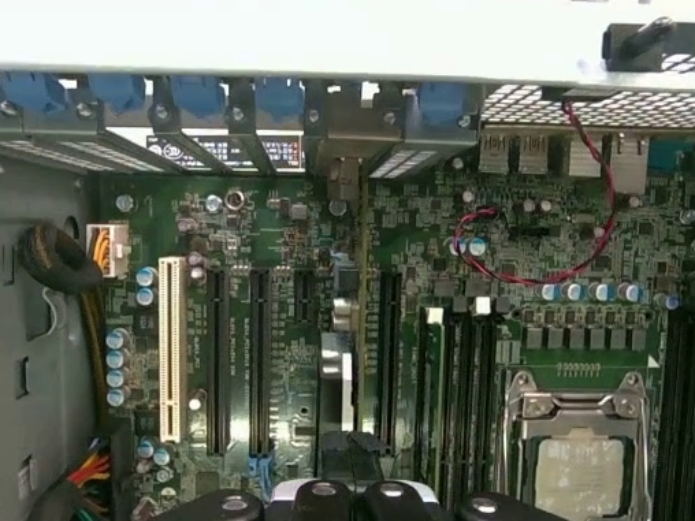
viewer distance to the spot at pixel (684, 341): 26.9 centimeters
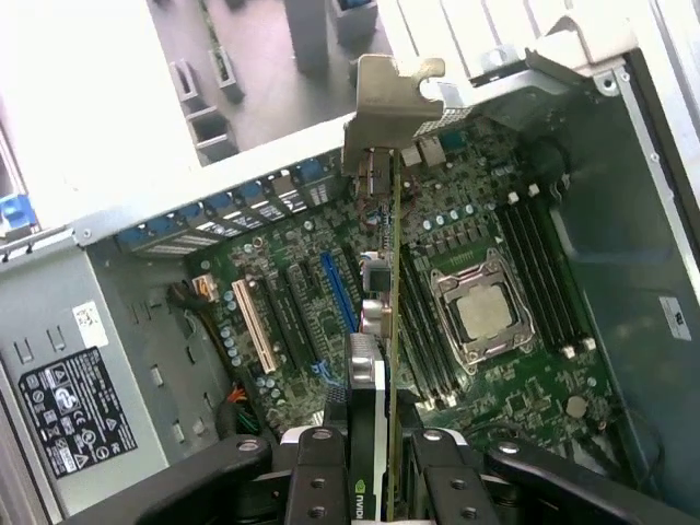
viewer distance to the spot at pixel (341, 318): 39.3 centimeters
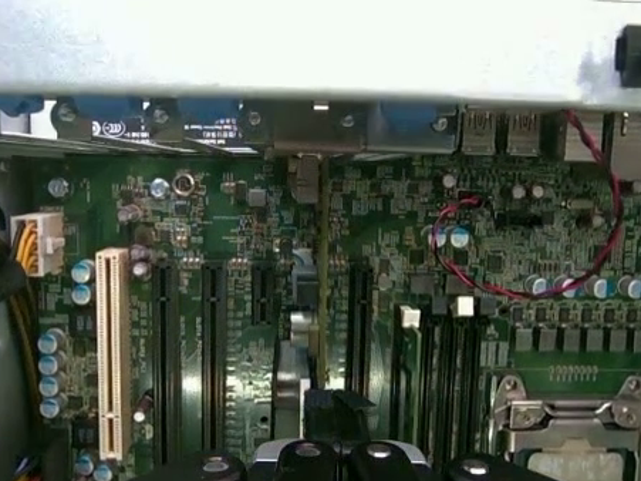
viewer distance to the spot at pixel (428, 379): 24.2 centimeters
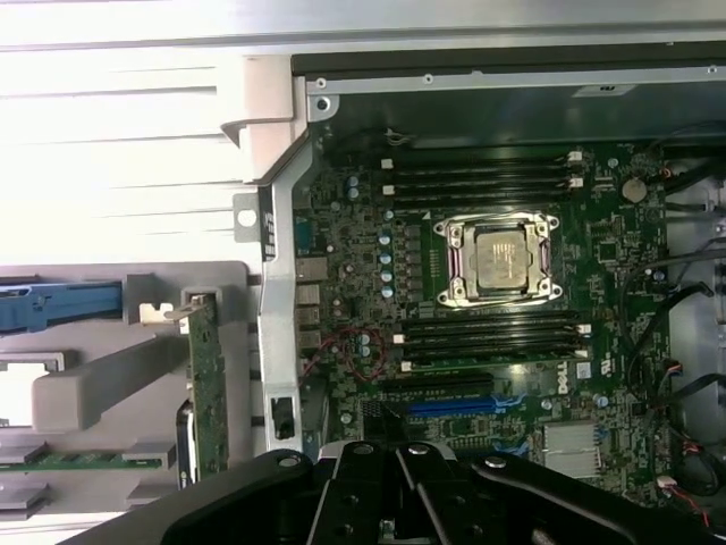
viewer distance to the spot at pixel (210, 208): 37.4 centimeters
